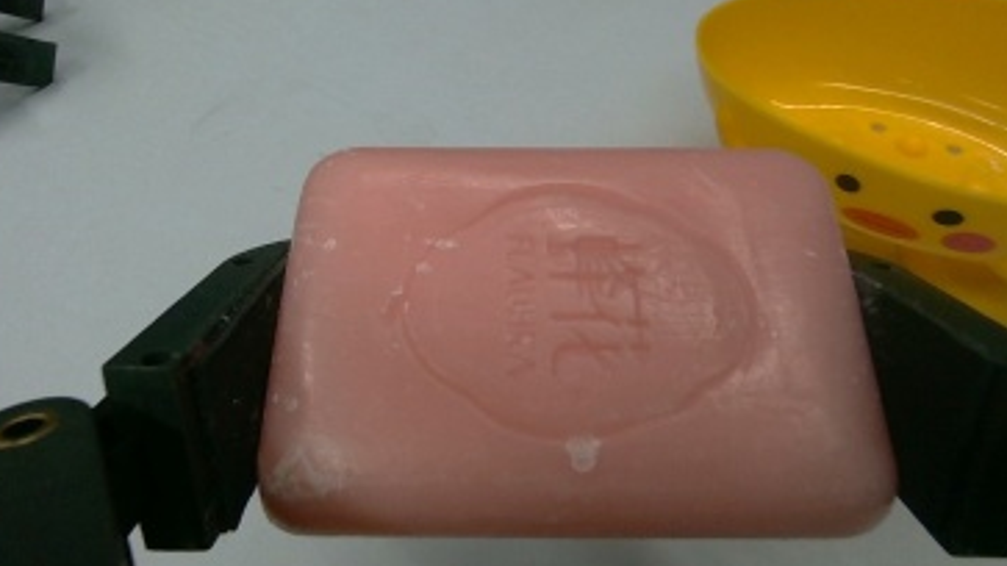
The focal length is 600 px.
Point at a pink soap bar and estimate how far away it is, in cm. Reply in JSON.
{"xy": [572, 356], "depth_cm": 7.5}
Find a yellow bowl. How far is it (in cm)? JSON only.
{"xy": [911, 81], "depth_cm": 17.7}
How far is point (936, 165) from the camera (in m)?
0.169
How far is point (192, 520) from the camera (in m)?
0.069
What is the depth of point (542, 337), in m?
0.076
